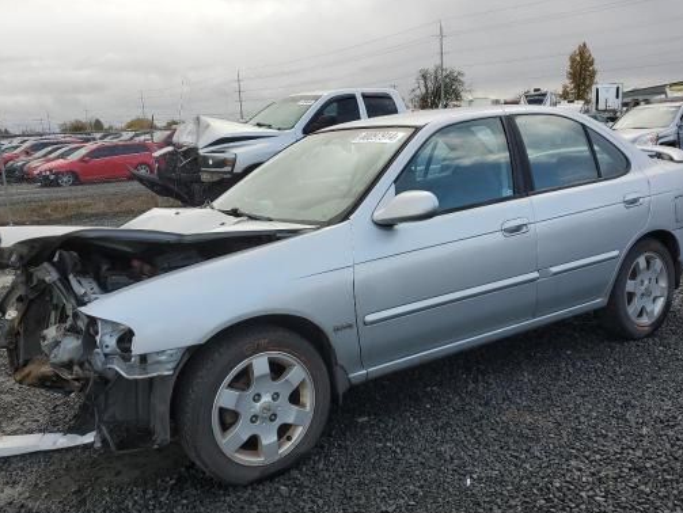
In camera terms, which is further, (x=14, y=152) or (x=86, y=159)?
(x=14, y=152)

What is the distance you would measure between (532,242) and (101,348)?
242 cm

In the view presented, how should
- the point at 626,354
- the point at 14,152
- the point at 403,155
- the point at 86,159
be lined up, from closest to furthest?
the point at 403,155
the point at 626,354
the point at 86,159
the point at 14,152

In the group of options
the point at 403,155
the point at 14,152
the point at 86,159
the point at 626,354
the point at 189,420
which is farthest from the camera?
the point at 14,152

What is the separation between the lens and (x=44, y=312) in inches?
143

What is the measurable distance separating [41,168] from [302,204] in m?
23.8

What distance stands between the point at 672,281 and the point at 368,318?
104 inches

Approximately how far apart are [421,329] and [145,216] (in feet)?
6.32

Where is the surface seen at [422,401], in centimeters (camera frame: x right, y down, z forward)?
(48, 84, 392)

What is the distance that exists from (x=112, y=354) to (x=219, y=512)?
0.81 m

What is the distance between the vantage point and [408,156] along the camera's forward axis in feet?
12.2

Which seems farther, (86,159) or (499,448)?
(86,159)

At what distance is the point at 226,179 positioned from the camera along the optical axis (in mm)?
10144

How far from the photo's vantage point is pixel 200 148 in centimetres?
1051

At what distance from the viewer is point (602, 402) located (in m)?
3.76

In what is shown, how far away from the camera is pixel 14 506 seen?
3.04 metres

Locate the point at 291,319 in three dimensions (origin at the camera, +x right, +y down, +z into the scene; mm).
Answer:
(-234, 296, 3161)

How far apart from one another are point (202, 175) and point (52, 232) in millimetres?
7519

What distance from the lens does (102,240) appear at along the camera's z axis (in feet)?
10.3

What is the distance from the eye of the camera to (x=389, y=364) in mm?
3489

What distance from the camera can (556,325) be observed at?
16.8 ft

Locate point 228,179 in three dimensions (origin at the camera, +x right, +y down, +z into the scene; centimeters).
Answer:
(-167, -114, 1010)

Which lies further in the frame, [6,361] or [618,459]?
[6,361]
